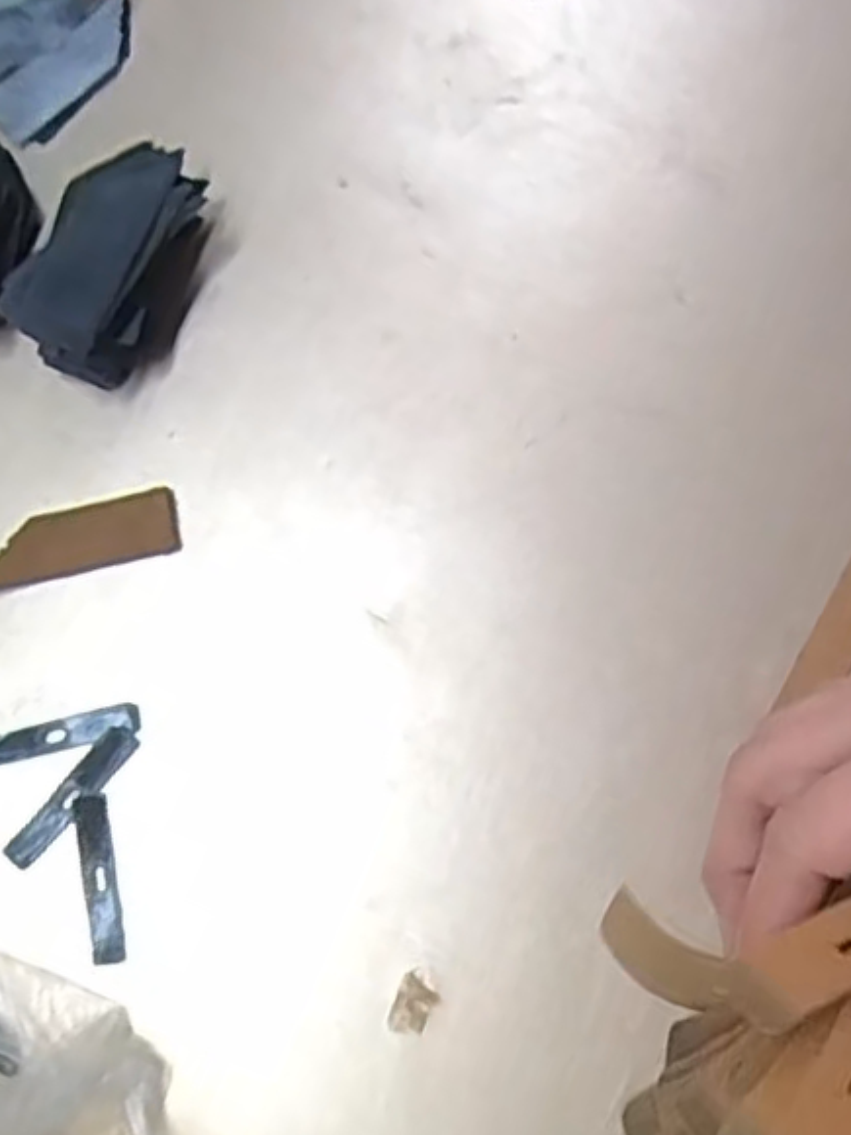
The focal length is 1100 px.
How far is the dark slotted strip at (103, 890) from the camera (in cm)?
34.8
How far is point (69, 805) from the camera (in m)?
0.35
